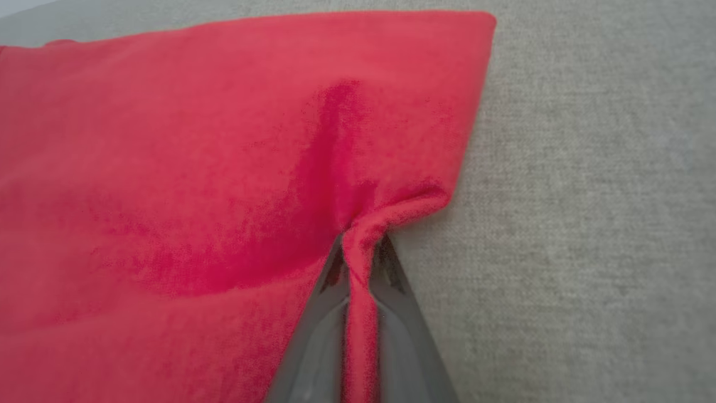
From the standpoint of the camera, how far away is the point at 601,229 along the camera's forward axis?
0.087 metres

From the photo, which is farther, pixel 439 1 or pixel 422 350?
pixel 439 1

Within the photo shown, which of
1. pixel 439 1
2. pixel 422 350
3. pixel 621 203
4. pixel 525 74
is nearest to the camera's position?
pixel 422 350

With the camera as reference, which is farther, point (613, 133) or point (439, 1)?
point (439, 1)

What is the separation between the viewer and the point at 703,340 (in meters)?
0.069

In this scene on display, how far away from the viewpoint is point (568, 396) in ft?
0.231

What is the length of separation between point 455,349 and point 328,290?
35mm

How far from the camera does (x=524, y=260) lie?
0.088 metres

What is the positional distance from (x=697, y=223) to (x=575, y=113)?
47mm

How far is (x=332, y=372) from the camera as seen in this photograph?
63 millimetres

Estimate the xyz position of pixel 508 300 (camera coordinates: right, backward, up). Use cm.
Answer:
(3.8, -8.4, -2.5)

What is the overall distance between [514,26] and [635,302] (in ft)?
0.373

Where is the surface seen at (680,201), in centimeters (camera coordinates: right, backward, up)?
(8.5, -8.6, 0.0)

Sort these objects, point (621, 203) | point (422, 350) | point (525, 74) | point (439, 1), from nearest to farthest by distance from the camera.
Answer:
point (422, 350) < point (621, 203) < point (525, 74) < point (439, 1)

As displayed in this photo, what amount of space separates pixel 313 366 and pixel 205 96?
99 millimetres

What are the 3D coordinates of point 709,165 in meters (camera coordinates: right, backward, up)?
(0.097, -0.089, 0.010)

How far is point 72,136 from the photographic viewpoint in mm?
129

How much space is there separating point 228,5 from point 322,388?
0.233m

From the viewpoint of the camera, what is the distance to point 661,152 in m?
0.095

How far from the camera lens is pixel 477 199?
0.101 m

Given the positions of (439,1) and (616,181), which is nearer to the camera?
(616,181)

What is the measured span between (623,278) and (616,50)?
0.287ft

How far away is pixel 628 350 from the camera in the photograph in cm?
7.2
